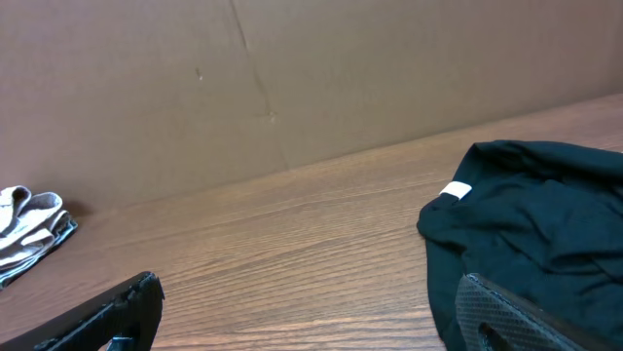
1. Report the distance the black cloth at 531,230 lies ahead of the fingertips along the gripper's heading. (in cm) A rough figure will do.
17 cm forward.
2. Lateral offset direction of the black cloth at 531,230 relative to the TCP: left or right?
I'd say right.
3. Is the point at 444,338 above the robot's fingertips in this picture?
No.
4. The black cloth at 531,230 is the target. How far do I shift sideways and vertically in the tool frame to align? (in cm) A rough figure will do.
It's 20 cm right and 10 cm down in the gripper's frame.
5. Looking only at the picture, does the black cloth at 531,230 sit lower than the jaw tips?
No.
